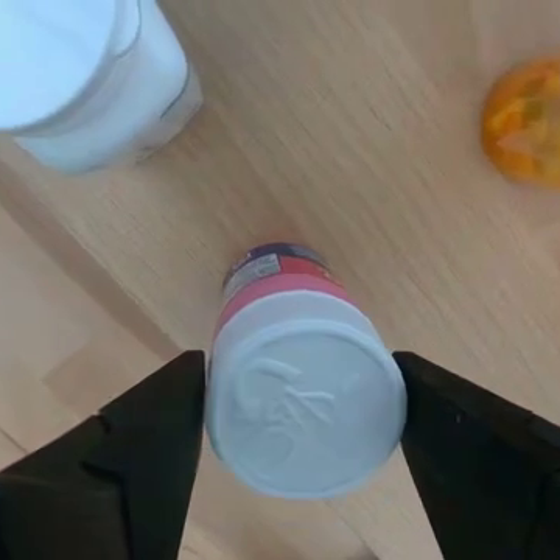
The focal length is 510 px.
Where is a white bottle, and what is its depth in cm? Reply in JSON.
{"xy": [64, 72], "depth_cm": 7.2}
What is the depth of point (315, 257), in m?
0.16
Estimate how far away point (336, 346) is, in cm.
8.9
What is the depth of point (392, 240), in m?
0.17
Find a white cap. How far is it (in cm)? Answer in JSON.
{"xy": [307, 386], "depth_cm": 9.0}
